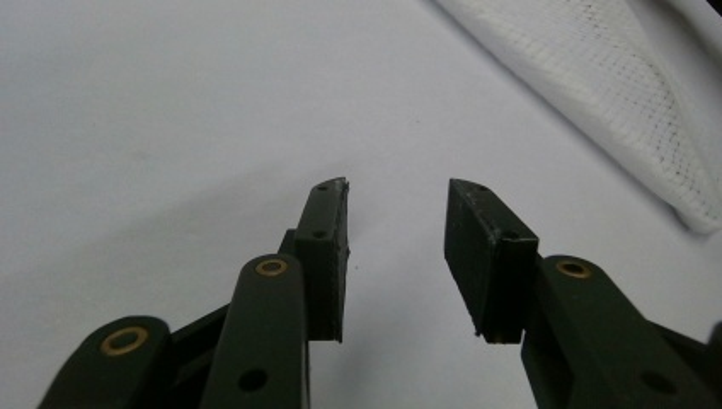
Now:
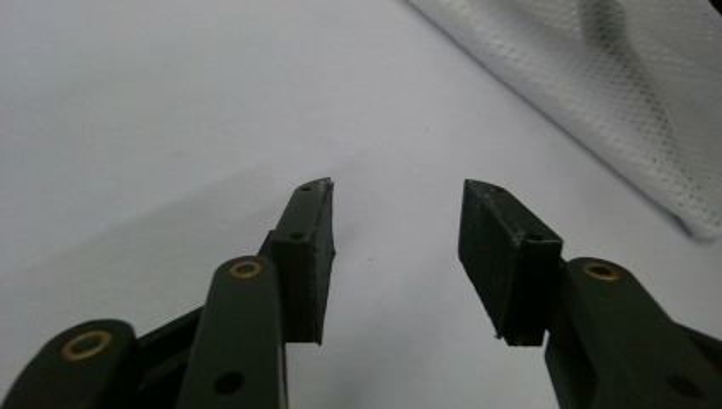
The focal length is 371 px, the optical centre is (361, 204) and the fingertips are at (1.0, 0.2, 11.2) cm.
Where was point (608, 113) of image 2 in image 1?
[613, 98]
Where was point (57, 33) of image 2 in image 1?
out of view
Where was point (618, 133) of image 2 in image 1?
[622, 120]
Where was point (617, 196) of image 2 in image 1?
[615, 189]
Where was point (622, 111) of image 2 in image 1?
[631, 95]
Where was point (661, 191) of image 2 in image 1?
[662, 182]
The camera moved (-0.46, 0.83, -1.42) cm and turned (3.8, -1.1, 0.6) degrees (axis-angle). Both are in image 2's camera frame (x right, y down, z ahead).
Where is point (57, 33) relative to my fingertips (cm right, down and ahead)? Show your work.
In image 1: out of view, so can't triangulate
Depth by eye: about 13.6 cm
Right of the camera: about -11.3 cm
Down from the camera: about -6.4 cm
From the fingertips = (right, down, depth) - fingertips = (-11.3, -6.4, 13.6) - (1.0, 0.2, 11.2) = (-12.3, -6.6, 2.4) cm
Between the fingers? no
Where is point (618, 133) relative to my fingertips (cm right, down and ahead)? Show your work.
In image 1: (622, 120)
Lens distortion: small, but there's too little parallax to triangulate reliably
Depth by eye: about 23.4 cm
Right of the camera: about 16.4 cm
Down from the camera: about -4.5 cm
From the fingertips = (right, down, depth) - fingertips = (16.4, -4.5, 23.4) - (1.0, 0.2, 11.2) = (15.4, -4.7, 12.2) cm
Between the fingers? no
